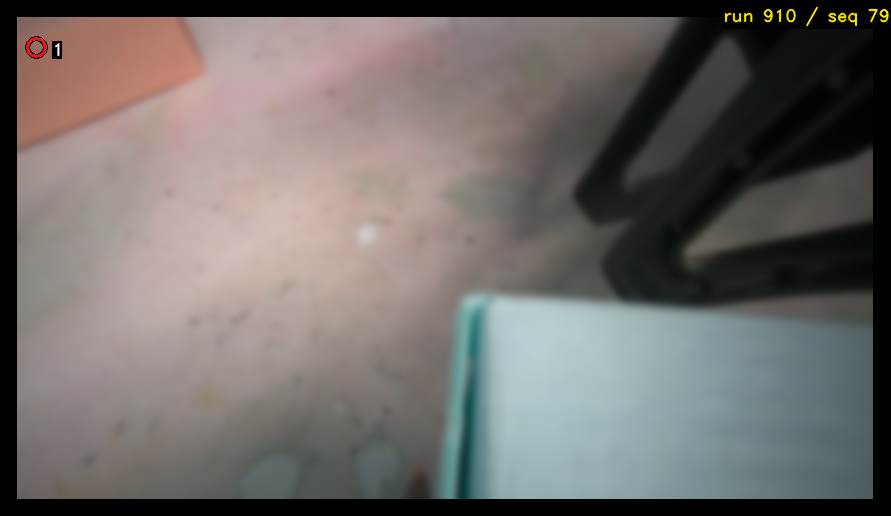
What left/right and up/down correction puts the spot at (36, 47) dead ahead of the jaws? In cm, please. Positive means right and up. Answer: -20.3, 8.9
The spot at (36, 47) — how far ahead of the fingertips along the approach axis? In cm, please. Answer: 15.6
